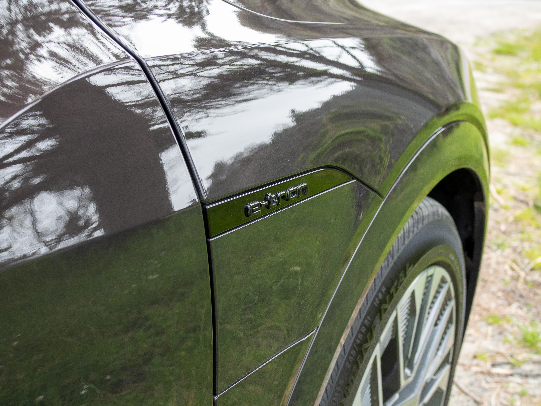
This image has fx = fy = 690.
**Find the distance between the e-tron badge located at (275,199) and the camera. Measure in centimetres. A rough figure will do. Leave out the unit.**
100

